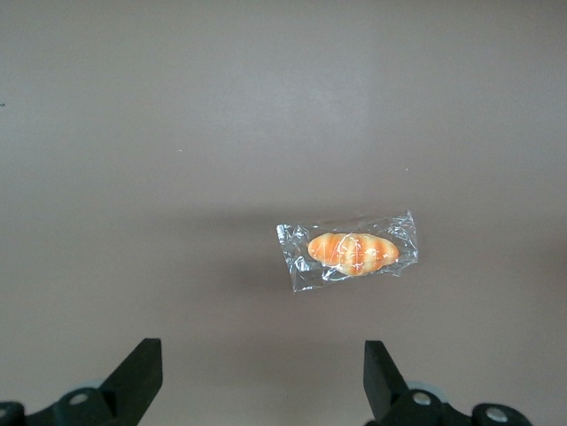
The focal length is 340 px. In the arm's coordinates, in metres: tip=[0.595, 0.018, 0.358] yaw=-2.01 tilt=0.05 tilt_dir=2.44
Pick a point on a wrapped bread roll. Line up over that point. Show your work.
Wrapped bread roll: at (353, 253)
Going straight down, the gripper lands at: (279, 201)
Gap right in the picture ≈ 0.106 m
Gap up in the picture ≈ -0.071 m
Picture right, in the arm's axes = (cos(yaw), sin(yaw)) = (cos(-2.01), sin(-2.01)) = (-0.425, -0.905)
Picture up, in the arm's axes = (-sin(yaw), cos(yaw)) = (0.905, -0.425)
Move = gap right · picture right + gap up · picture up = 0.106 · (-0.425, -0.905) + (-0.071) · (0.905, -0.425) = (-0.109, -0.066) m
New position = tip + move = (0.595, 0.018) + (-0.109, -0.066) = (0.486, -0.048) m
Distance to move = √((-0.109)² + (-0.066)²) = 0.127 m
Lined up before moving (within 0.02 m)? 0.127 ≥ 0.02, so no
